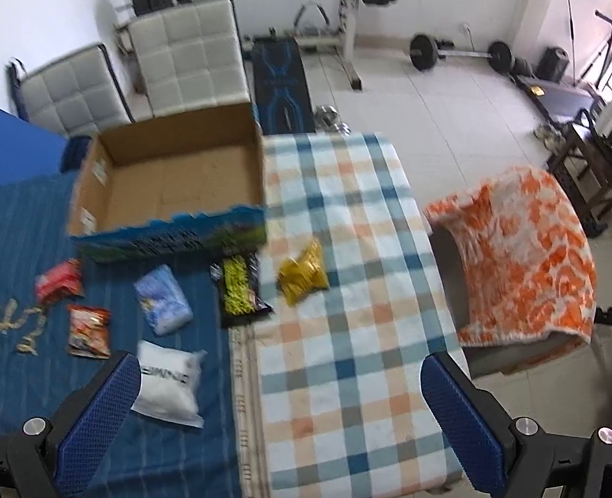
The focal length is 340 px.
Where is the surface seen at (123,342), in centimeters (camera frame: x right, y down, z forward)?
(-27.5, 14.2, 44.2)

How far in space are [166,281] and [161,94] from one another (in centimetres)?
96.3

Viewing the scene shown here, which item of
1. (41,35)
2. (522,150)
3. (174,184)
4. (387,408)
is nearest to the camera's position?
(387,408)

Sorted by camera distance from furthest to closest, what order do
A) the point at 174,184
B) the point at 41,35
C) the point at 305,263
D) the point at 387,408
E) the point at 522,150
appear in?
the point at 522,150 → the point at 41,35 → the point at 174,184 → the point at 305,263 → the point at 387,408

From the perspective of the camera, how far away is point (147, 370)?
39.2 centimetres

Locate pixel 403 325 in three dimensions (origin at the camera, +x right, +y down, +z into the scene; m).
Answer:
(0.145, 0.111, 0.471)

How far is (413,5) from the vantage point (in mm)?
1878

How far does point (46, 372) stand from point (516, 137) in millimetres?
2490

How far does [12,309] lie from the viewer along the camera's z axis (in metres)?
0.438

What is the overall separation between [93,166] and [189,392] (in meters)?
0.410

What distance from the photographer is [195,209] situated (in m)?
0.551

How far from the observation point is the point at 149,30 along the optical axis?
2.907 feet

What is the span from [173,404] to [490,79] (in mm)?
2860

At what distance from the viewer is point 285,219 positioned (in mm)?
544

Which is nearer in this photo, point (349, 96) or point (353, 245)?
point (353, 245)

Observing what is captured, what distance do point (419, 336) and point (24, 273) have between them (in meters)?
0.705

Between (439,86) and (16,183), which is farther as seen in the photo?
(439,86)

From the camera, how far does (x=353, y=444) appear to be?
1.283 ft

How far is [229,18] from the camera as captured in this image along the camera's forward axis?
94.7 cm

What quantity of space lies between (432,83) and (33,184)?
2291 mm

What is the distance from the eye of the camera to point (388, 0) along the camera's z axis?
152.5 centimetres

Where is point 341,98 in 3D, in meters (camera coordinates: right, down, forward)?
(0.218, -0.882, 1.837)

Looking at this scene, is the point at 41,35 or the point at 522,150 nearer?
the point at 41,35
